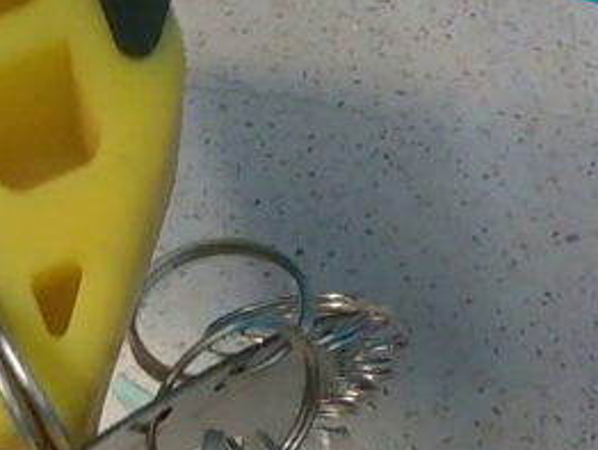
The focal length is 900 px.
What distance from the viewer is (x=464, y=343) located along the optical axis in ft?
1.06

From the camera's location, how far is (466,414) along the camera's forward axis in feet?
1.00

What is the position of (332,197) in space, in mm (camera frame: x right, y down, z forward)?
(12, -10, 359)

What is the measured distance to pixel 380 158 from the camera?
374 millimetres

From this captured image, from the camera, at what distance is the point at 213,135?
14.66 inches

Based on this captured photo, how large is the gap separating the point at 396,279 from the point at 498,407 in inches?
2.36

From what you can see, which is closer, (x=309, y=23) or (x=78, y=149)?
(x=78, y=149)

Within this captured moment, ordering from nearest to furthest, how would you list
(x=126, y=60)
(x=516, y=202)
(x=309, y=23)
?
1. (x=126, y=60)
2. (x=516, y=202)
3. (x=309, y=23)

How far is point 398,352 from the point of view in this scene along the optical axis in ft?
1.04

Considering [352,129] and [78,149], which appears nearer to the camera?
[78,149]

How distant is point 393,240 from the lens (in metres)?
0.35

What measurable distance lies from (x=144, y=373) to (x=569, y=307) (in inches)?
6.17

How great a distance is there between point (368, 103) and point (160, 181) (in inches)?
12.44

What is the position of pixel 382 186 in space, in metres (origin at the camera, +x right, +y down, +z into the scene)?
(0.032, -0.014, 0.365)

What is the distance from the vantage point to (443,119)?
39.1 centimetres

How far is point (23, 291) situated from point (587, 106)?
1.194 ft

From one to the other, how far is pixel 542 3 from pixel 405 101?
97 millimetres

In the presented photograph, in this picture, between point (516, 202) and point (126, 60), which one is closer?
point (126, 60)

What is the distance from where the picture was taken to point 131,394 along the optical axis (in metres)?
0.29

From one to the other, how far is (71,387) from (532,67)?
1.206 ft

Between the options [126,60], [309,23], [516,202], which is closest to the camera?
[126,60]

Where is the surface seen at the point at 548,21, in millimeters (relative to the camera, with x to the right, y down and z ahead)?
(112, -91, 437)

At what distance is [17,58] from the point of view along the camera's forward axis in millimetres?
75
